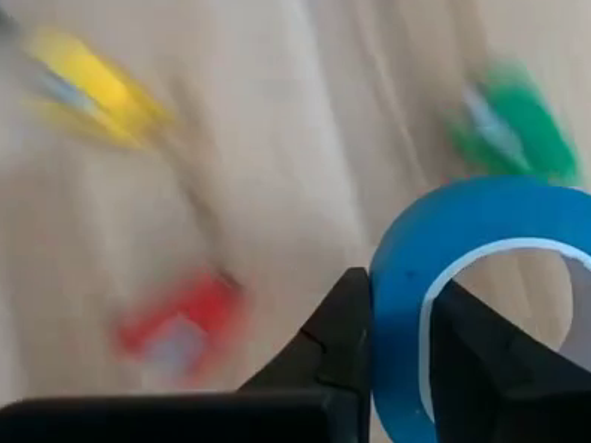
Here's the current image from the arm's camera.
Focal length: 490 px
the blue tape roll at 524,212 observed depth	0.086 m
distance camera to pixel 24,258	0.196 m
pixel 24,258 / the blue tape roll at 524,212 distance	0.182 m
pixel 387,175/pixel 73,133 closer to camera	pixel 387,175
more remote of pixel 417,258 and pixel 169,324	pixel 169,324
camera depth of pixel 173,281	0.182 m
